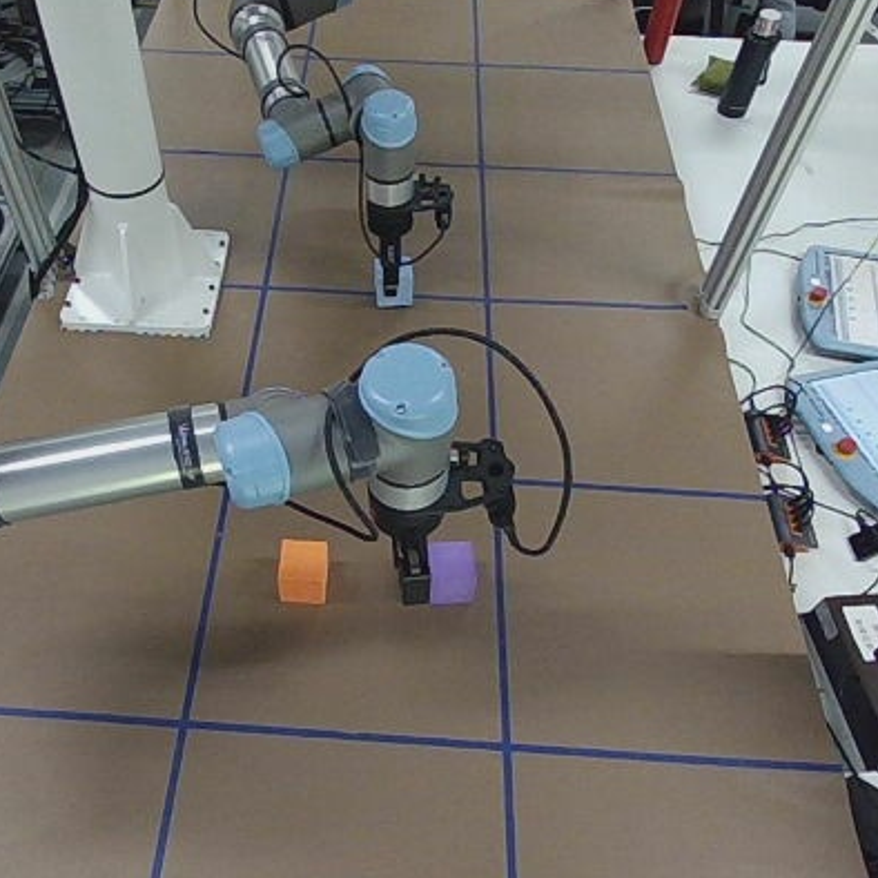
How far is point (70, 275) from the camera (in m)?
1.463
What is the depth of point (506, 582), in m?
1.132
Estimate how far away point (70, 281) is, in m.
1.458
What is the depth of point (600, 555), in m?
1.157
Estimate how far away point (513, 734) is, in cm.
100.9
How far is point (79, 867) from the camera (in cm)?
92.4
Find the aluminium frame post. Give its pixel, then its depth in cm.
(852, 12), 101.9 cm
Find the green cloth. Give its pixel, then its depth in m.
(718, 70), 2.029 m
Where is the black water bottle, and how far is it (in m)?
(745, 76), 1.928 m
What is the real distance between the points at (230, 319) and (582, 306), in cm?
61.8
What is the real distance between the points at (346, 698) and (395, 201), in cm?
74.9
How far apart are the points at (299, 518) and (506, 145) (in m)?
1.020
